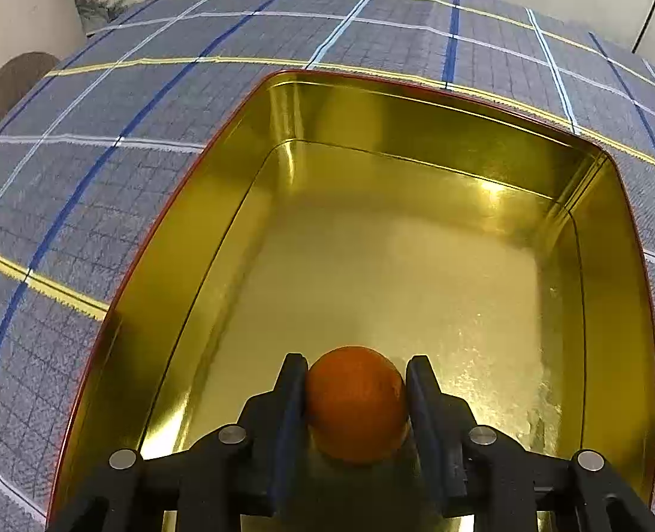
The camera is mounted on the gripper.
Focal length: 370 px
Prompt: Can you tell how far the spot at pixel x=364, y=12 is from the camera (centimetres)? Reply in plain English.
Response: From the lens, the spot at pixel x=364, y=12 is about 31.1cm away.

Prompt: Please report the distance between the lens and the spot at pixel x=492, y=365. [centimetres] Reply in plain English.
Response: The spot at pixel x=492, y=365 appears at a camera distance of 13.5cm.

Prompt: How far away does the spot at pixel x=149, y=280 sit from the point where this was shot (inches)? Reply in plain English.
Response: The distance between the lens and the spot at pixel x=149, y=280 is 4.5in.

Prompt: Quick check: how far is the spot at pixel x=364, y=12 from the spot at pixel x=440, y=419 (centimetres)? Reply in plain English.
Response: Between the spot at pixel x=364, y=12 and the spot at pixel x=440, y=419, the distance is 37.5cm.

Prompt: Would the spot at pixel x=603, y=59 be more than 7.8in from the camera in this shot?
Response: yep

